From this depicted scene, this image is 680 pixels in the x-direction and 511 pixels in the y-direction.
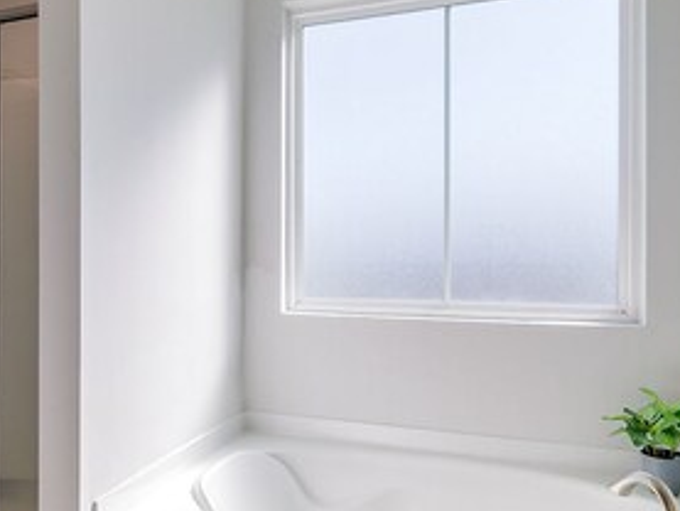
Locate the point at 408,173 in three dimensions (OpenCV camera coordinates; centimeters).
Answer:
(22, -30, 258)

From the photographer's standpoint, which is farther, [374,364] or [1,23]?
[374,364]

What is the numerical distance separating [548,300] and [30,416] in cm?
177

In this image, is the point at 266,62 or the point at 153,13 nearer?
the point at 153,13

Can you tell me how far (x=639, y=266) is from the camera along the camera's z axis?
239cm

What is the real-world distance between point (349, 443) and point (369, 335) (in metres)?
0.40

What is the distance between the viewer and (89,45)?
1571 mm

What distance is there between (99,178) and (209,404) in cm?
100

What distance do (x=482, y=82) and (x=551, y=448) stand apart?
1268 millimetres

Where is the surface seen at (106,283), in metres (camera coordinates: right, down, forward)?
(-0.61, 0.07, 1.65)

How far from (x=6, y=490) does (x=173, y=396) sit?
2.01 feet

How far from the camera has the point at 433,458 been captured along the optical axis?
7.78 feet

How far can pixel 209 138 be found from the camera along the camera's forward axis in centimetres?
229

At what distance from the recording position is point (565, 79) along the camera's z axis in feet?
8.10

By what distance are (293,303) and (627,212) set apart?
1.17m

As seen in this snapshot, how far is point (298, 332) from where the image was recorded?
2560mm

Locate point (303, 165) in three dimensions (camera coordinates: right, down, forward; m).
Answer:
(-0.17, -0.35, 2.66)

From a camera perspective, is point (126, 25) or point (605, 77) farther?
point (605, 77)

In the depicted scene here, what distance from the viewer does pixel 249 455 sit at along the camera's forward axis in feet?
7.38

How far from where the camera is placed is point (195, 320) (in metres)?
2.17

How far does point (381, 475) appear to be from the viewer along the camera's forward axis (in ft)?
7.63
